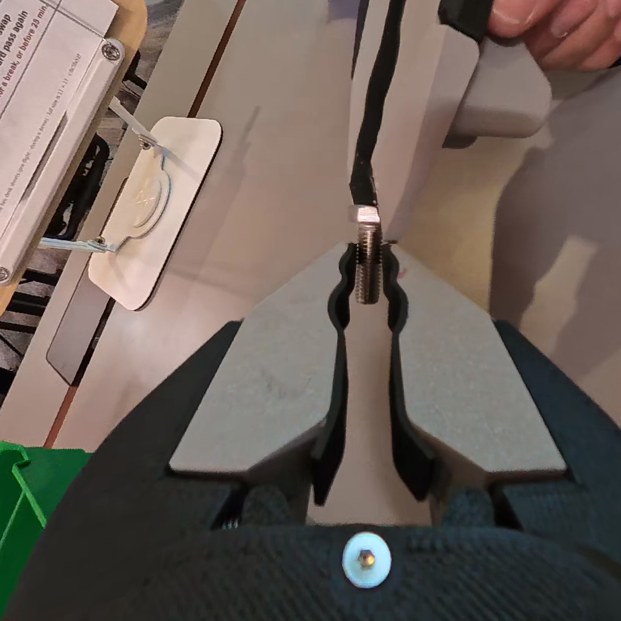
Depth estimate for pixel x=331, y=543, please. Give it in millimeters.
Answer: 54mm
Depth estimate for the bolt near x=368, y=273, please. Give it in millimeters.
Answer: 141mm
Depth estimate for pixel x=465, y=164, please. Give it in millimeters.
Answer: 239mm
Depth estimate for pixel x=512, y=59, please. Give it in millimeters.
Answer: 116mm
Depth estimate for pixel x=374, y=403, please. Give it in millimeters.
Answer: 248mm
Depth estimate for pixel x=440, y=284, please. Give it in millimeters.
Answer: 104mm
